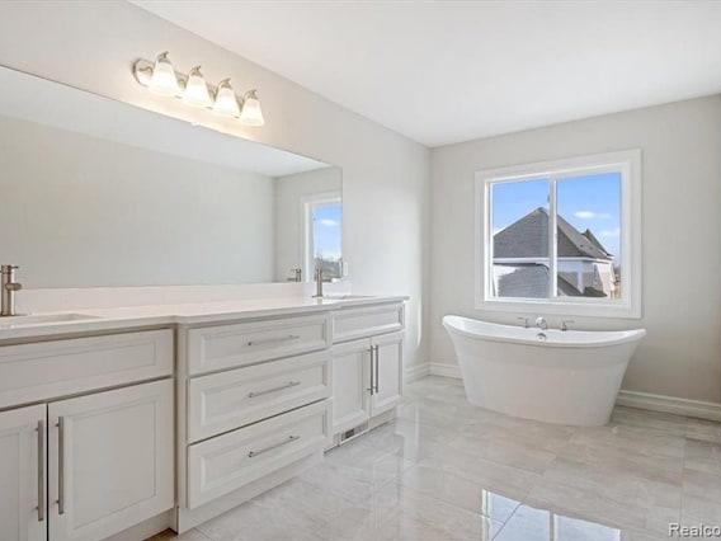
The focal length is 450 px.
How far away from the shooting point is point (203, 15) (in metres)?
2.23

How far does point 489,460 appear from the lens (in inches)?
101

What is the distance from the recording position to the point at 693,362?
339 centimetres

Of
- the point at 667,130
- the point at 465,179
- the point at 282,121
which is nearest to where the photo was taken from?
the point at 282,121

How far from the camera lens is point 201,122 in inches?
96.8

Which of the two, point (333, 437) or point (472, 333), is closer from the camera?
point (333, 437)

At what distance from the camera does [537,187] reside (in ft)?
13.7

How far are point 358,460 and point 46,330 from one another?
172cm

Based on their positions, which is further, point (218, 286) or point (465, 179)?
point (465, 179)

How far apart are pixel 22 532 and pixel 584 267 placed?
402 centimetres

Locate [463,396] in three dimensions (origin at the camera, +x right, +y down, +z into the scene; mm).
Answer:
(861, 1057, 3812)

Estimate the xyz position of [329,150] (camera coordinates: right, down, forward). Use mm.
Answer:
(-233, -888, 3336)

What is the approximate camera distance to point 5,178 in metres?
1.76

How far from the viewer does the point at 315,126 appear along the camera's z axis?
10.6 feet

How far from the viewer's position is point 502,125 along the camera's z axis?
397 cm

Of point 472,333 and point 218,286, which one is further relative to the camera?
point 472,333

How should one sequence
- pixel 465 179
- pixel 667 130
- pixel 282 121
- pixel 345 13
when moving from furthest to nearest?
pixel 465 179 → pixel 667 130 → pixel 282 121 → pixel 345 13

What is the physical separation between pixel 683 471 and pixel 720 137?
7.61 feet

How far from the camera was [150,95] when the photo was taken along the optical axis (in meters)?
2.22

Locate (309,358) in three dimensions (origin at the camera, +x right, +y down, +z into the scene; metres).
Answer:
(-0.27, 0.45, 2.31)

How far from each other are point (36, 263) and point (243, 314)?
2.89ft

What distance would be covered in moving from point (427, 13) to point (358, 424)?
2306 mm

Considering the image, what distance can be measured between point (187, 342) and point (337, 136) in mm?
2170
